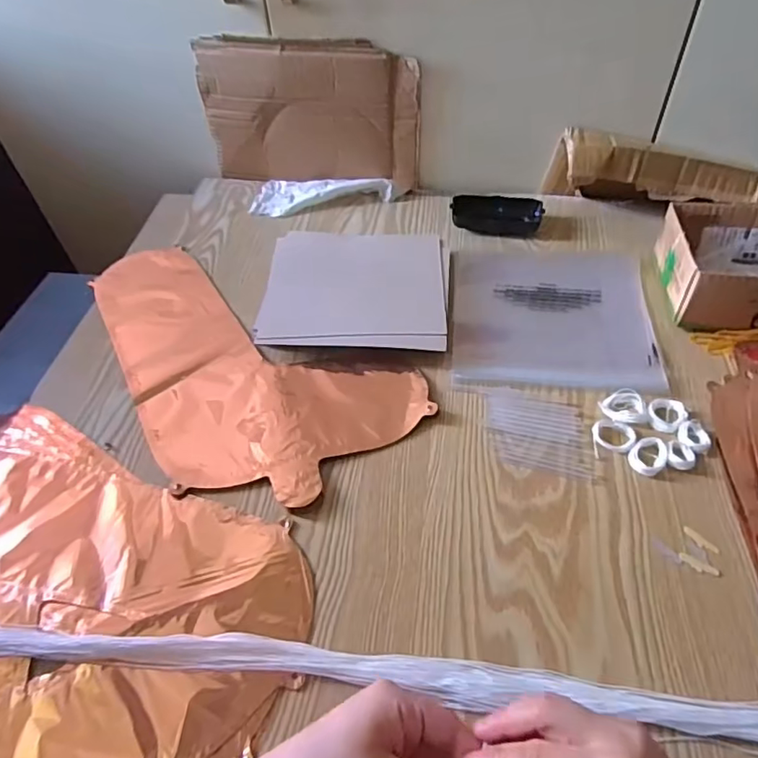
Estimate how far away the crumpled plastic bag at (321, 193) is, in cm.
75.9
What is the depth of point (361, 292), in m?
0.600
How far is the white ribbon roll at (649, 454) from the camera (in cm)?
47.0
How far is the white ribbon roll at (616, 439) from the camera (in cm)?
48.3
